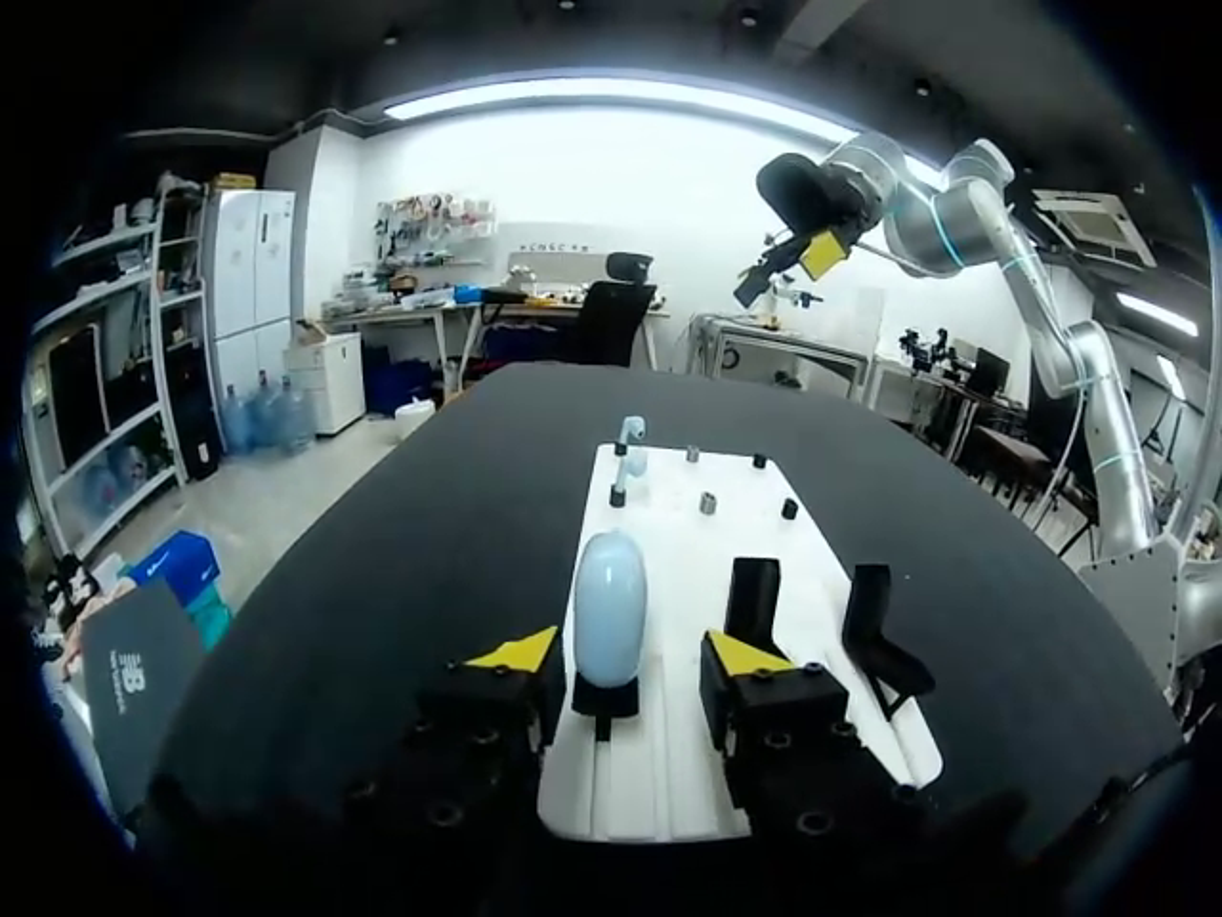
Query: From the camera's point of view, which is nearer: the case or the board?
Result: the case
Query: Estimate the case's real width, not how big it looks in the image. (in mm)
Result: about 22 mm
